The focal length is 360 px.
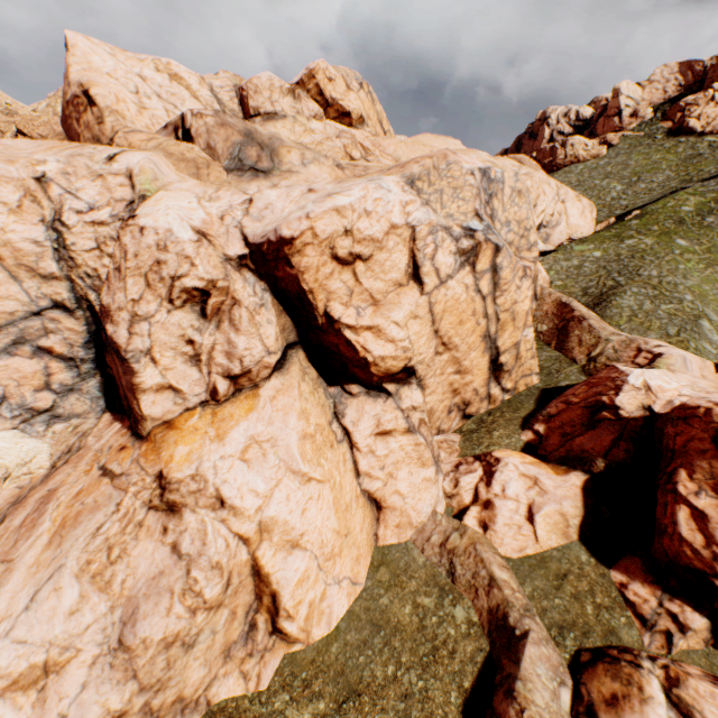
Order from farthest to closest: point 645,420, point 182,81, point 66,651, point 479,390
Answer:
point 182,81 > point 479,390 > point 645,420 > point 66,651

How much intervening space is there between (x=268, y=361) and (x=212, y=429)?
376 cm

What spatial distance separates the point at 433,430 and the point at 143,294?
16.9 m

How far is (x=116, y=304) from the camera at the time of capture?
16.7 m

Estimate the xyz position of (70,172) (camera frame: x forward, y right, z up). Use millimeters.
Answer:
(18875, -15188, 9821)

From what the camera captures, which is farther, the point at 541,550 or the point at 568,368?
the point at 568,368

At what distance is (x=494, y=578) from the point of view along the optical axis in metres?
14.6

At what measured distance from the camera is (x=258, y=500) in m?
14.1

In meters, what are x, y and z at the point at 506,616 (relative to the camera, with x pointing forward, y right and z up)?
(13.41, 5.51, -9.61)

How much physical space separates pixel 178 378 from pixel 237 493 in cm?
610

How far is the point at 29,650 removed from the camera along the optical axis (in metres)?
11.0

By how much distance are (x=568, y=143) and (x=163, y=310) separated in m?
86.7

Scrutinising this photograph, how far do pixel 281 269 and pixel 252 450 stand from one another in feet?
26.3

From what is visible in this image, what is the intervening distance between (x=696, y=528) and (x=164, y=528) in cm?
1971

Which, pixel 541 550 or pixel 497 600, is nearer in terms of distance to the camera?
pixel 497 600

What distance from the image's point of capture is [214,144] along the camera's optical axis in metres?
23.7

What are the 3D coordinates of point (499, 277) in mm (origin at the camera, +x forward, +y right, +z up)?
(19953, 7825, 4521)

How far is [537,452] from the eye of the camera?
20.7 metres

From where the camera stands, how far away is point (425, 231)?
17.7 metres

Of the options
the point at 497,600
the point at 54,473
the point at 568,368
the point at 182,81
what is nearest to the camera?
the point at 497,600

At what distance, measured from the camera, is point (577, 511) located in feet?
55.1

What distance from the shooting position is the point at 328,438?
17531mm

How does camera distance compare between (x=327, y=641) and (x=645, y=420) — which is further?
(x=645, y=420)
